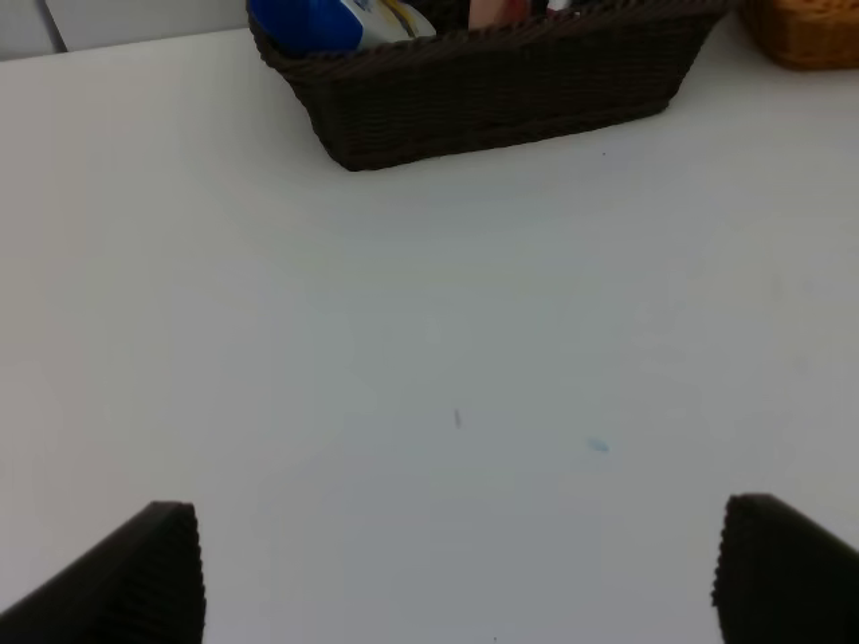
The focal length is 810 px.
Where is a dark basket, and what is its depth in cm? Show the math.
Pixel: (497, 81)
Opposite edges: (293, 89), (686, 73)
Size in pixels = sqrt((686 - 293)**2 + (89 - 73)**2) = 393 px
Actual size ~ 24.9 cm
Distance from the camera = focal length * actual size / size in pixels = 810 * 24.9 / 393 = 51.3 cm
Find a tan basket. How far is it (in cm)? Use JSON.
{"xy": [812, 32], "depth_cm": 53.4}
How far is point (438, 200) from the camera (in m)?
0.515
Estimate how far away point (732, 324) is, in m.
0.457
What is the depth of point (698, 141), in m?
0.542
